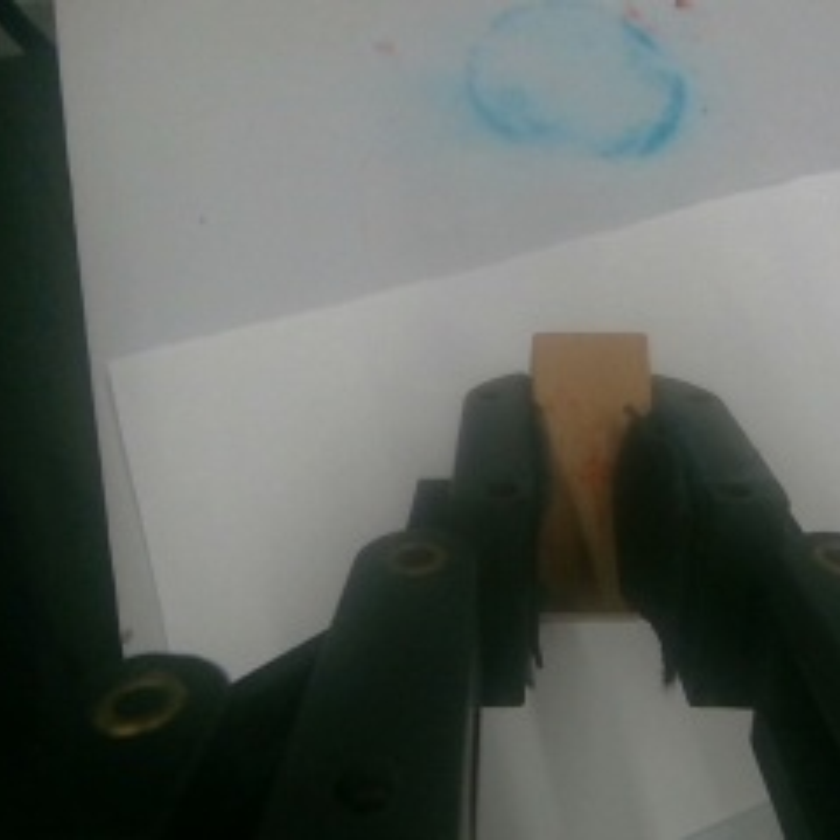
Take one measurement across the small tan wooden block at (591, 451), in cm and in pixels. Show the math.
Real size ≈ 3.7 cm
Opposite edges: (591, 334), (591, 610)
Size in pixels = 610 - 334 = 276 px
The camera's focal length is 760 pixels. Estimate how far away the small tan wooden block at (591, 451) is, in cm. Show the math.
Distance from the camera = focal length × real size / size in pixels = 760 × 3.7 / 276 = 10.2 cm
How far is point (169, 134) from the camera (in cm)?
15.2
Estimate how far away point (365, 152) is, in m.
0.155
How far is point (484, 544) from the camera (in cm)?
7.8
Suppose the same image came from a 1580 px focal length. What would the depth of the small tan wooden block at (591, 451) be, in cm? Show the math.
Distance from the camera = focal length × real size / size in pixels = 1580 × 3.7 / 276 = 21.2 cm
